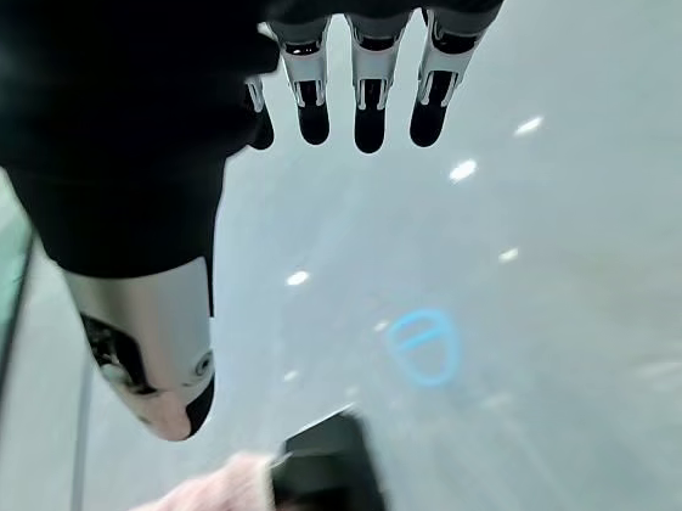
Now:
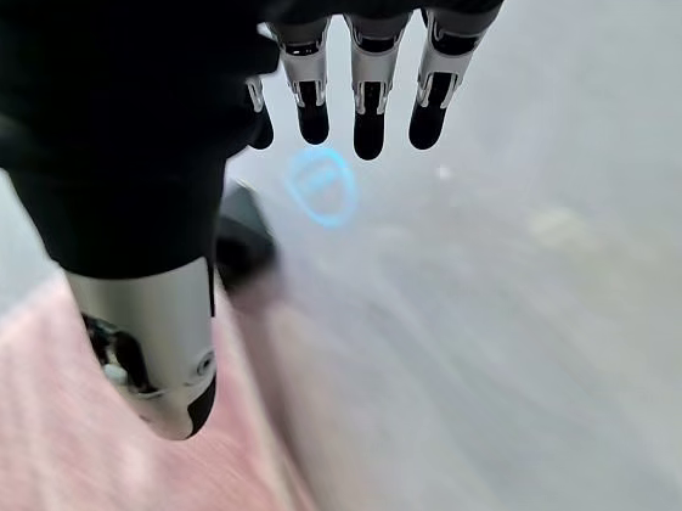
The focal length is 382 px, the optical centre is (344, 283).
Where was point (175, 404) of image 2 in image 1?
on the gripper
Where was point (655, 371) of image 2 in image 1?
out of view
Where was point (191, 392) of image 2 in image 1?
on the gripper
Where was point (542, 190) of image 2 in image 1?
[653, 405]
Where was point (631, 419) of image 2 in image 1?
out of view
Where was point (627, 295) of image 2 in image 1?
out of view
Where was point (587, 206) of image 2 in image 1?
out of view
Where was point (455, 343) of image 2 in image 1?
out of view
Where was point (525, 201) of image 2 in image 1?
[633, 417]
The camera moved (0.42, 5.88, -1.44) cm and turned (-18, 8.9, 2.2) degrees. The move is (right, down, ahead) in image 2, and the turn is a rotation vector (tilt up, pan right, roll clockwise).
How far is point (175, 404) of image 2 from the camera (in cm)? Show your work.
Same point in image 1: it moves with the camera, so can't triangulate
Estimated depth: about 7.7 cm
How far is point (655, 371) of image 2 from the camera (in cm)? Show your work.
Same point in image 1: out of view, so can't triangulate
Estimated depth: about 23.8 cm
